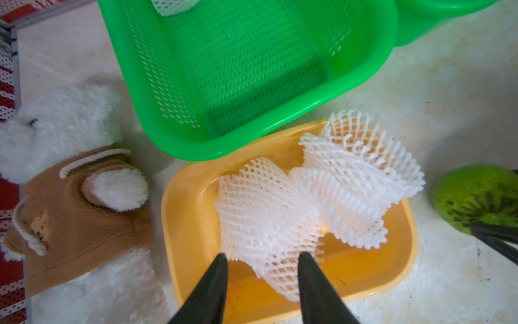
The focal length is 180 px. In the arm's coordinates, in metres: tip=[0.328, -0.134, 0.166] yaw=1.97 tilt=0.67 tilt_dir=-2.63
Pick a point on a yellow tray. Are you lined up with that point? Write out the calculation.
Yellow tray: at (184, 224)
Spot straight below the gripper: (270, 231)
Offset right in the picture: about -0.105 m
Offset up in the picture: about 0.003 m
Picture right, in the arm's axes = (cos(yaw), sin(yaw)) = (cos(1.97), sin(1.97)) = (-0.389, 0.921)
Picture up, in the arm's axes = (-sin(yaw), cos(yaw)) = (-0.921, -0.389)
Move = offset right * picture right + offset up * picture up = -0.105 * (-0.389, 0.921) + 0.003 * (-0.921, -0.389) = (0.038, -0.098) m
New position = tip + move = (0.328, -0.134) + (0.038, -0.098) = (0.366, -0.232) m
Distance to move = sqrt(0.038^2 + (-0.098)^2) = 0.105 m
Lined up (within 0.02 m)? 0.105 >= 0.02, so no
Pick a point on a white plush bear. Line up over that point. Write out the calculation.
White plush bear: at (70, 196)
Spot straight below the gripper: (270, 231)
Offset right in the picture: about -0.195 m
Offset up in the picture: about 0.034 m
Picture right, in the arm's axes = (cos(yaw), sin(yaw)) = (cos(1.97), sin(1.97)) = (-0.389, 0.921)
Picture up, in the arm's axes = (-sin(yaw), cos(yaw)) = (-0.921, -0.389)
Move = offset right * picture right + offset up * picture up = -0.195 * (-0.389, 0.921) + 0.034 * (-0.921, -0.389) = (0.045, -0.193) m
New position = tip + move = (0.328, -0.134) + (0.045, -0.193) = (0.373, -0.327) m
Distance to move = sqrt(0.045^2 + (-0.193)^2) = 0.198 m
Lined up already (within 0.02 m)? 0.198 >= 0.02, so no
